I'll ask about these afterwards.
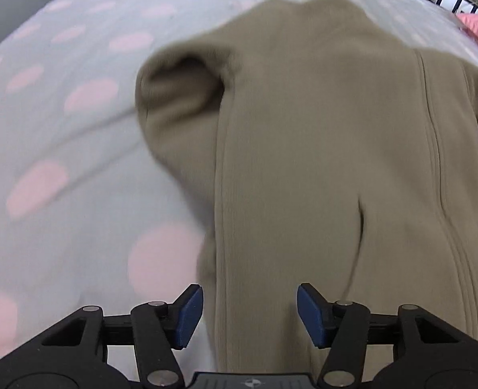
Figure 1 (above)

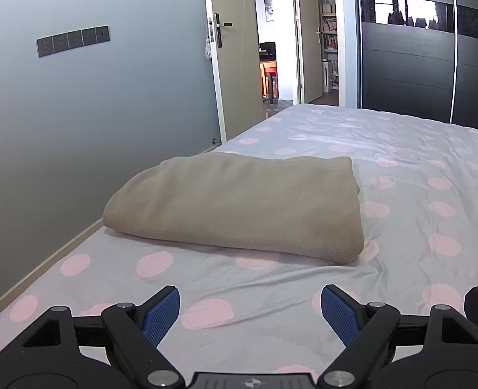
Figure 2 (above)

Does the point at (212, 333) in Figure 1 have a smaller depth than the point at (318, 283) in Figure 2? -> Yes
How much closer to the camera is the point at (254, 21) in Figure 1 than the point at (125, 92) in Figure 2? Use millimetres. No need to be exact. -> 1126 mm
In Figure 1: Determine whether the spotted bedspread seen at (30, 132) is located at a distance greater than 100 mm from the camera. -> Yes
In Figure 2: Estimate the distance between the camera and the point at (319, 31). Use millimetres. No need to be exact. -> About 3708 mm
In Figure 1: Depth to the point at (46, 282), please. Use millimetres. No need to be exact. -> About 209 mm
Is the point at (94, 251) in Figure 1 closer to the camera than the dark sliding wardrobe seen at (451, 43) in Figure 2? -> Yes
